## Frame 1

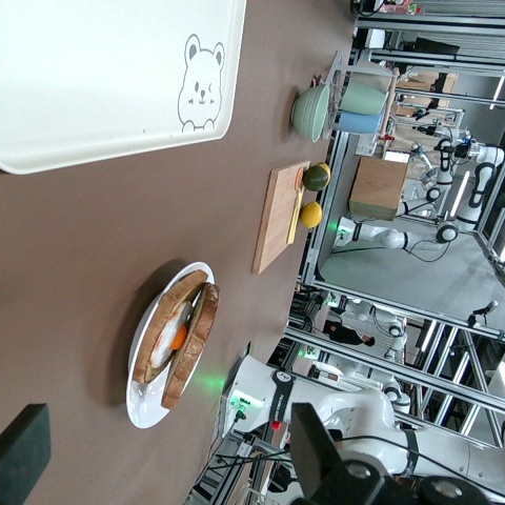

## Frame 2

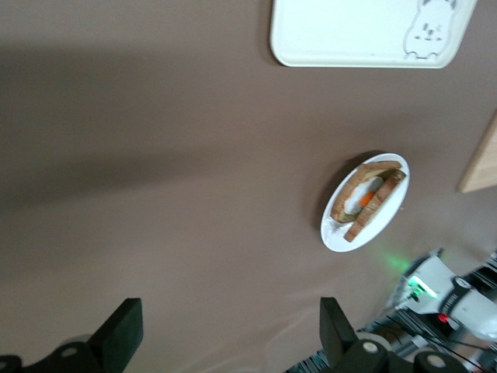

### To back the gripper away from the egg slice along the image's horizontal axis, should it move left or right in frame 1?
right

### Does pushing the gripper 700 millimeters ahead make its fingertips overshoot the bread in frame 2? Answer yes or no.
yes

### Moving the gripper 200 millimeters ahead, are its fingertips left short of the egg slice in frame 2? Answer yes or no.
yes

